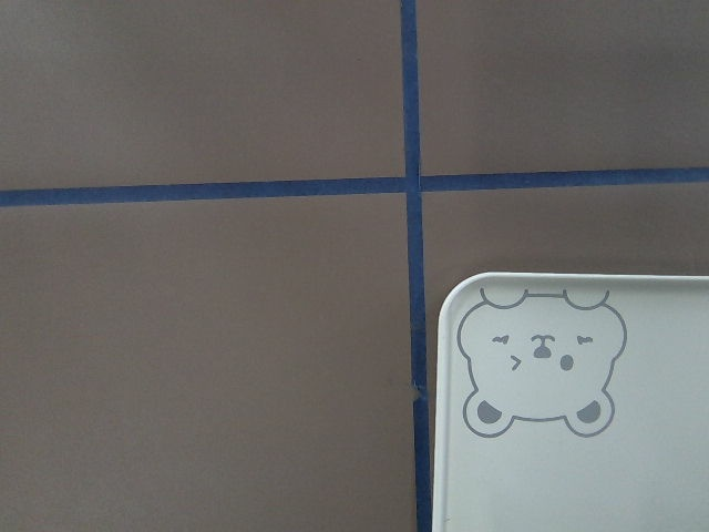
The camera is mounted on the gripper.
Along the camera's viewing axis, pixel (x=378, y=265) is 33.3 cm out.
The estimated depth of pixel (x=623, y=372) from the camera is 34.3 cm.
The distance from the camera to pixel (x=222, y=502) is 33.7 cm.
Pixel (x=682, y=419) is at a depth of 34.6 cm.
Pixel (x=392, y=429) sits 33.9 cm from the camera.
